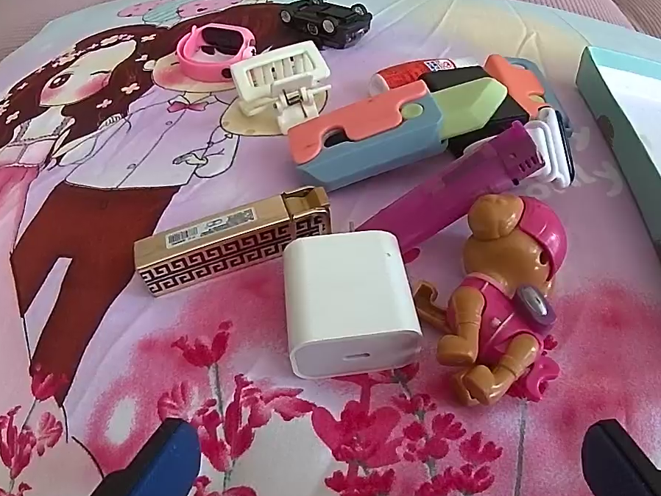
Input: In standard pixel coordinates, does the white charger cube seen at x=346, y=302 have a smaller x-coordinate than the pink watch?
Output: no
Input: Which image half, left or right, should the arm drop a lid in so it shares a side with the pink watch?
Output: left
Input: If a background remover erased everything farther away than the nearer of the pink watch and the white charger cube seen at x=346, y=302, would the pink watch be erased?
Output: yes
